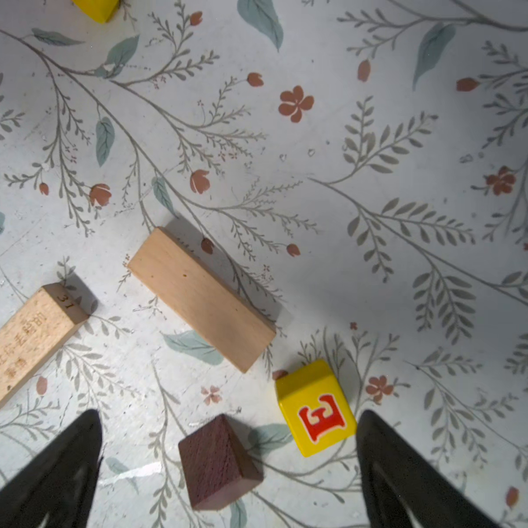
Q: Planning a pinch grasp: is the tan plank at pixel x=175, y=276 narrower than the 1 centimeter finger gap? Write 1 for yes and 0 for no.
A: 0
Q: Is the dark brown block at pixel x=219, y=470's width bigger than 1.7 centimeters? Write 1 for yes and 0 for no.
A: 1
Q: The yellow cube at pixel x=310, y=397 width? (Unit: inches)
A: 1
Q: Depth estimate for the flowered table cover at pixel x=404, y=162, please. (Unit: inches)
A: 6
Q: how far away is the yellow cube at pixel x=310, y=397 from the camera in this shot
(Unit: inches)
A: 5
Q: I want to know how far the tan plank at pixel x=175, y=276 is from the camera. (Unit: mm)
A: 143
